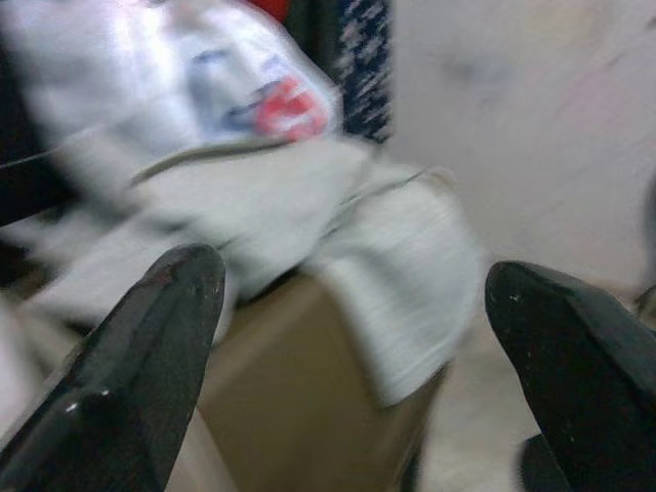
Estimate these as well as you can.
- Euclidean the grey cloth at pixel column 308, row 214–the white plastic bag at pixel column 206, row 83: 14.7 cm
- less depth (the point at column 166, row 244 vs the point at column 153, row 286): the point at column 153, row 286
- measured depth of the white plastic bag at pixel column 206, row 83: 32.4 cm
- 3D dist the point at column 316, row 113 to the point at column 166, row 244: 25.5 cm
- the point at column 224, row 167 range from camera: 24.3 cm
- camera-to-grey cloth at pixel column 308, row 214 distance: 26.8 cm
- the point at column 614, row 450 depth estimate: 6.2 cm
